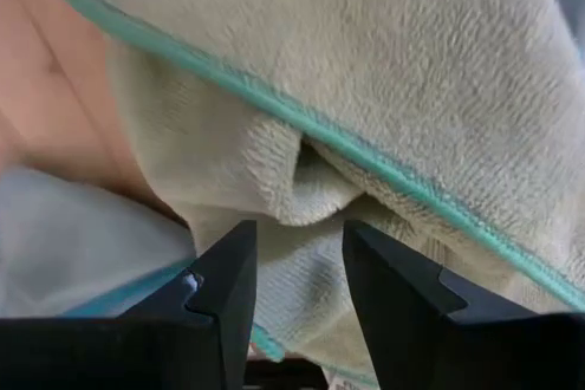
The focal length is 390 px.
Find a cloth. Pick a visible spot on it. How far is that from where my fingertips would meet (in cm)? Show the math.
Where the fingertips would meet: at (311, 240), depth ≈ 10.9 cm
Cloth: at (342, 90), depth ≈ 9.9 cm
Forward = object depth - fingertip depth = 9.9 - 10.9 = -1.0 cm
Right of the fingertips ≈ 0.7 cm
Down from the fingertips ≈ -4.0 cm
Total distance = √(forward² + right² + down²) = √((-1.0)² + 0.7² + (-4.0)²) = 4.2 cm
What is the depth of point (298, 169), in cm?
11.2
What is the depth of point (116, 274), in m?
0.202
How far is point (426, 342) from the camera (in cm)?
6.5
